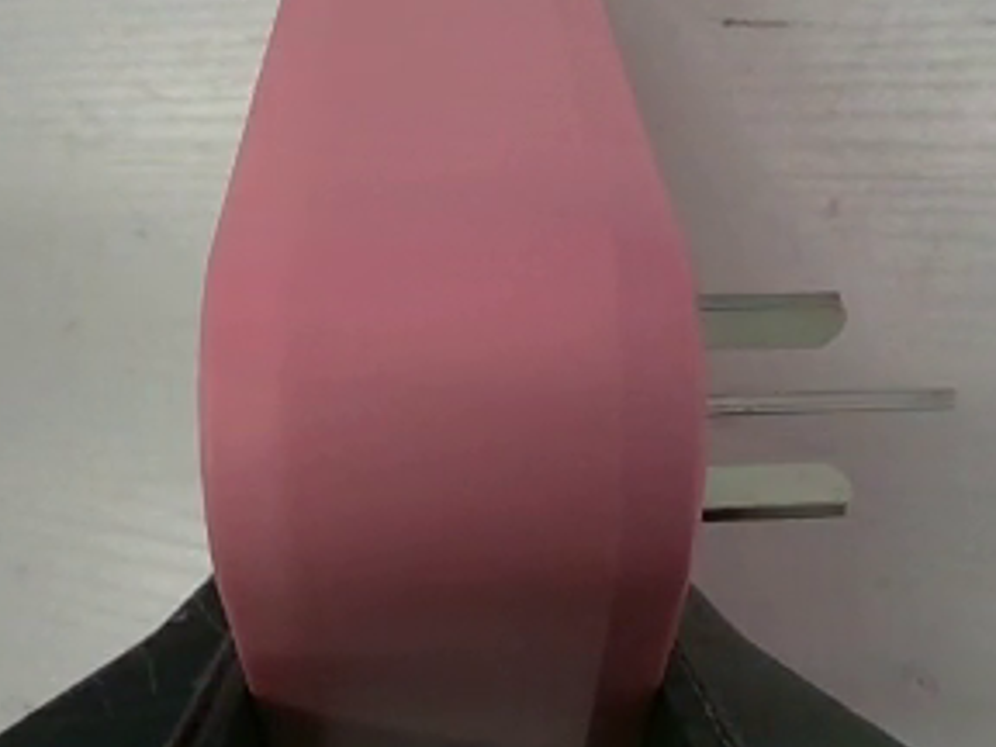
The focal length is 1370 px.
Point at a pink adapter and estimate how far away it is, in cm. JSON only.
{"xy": [454, 344], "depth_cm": 8.0}
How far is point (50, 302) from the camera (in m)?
0.246
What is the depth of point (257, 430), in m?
0.078
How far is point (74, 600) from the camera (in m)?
0.247
